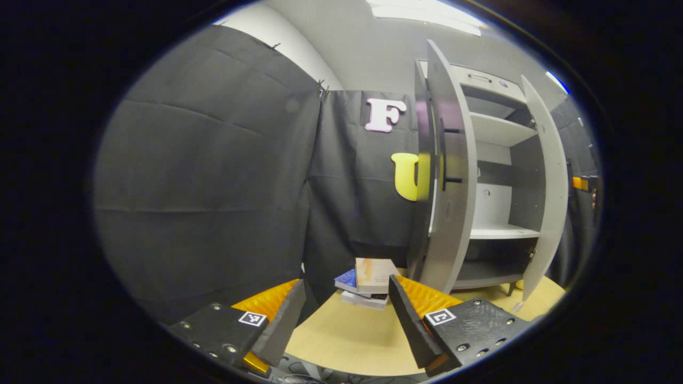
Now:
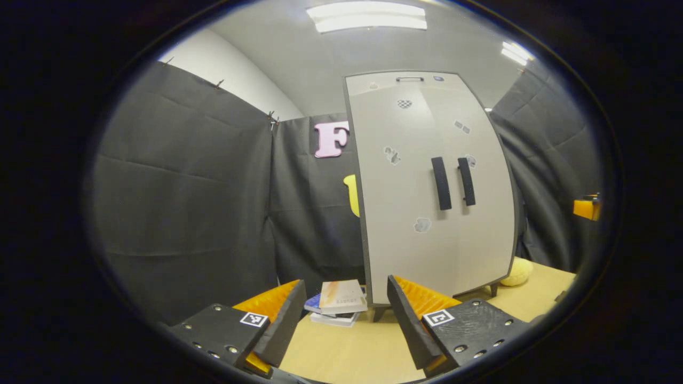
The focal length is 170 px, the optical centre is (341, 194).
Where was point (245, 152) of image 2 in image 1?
[293, 112]
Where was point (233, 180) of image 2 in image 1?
[278, 138]
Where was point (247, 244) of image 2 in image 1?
[281, 207]
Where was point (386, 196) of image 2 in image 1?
hidden
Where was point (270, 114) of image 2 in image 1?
[319, 82]
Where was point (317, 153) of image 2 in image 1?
[367, 126]
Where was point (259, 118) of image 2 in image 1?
[309, 83]
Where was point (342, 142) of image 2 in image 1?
[394, 120]
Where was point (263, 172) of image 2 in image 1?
[308, 135]
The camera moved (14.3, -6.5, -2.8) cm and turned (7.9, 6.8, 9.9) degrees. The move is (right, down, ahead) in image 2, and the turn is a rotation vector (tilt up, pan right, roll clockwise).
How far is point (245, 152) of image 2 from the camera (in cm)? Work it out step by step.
In image 1: (293, 112)
Lens distortion: too large to triangulate
Depth ≈ 97.7 cm
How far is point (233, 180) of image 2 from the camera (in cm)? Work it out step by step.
In image 1: (278, 138)
Lens distortion: too large to triangulate
Depth ≈ 85.5 cm
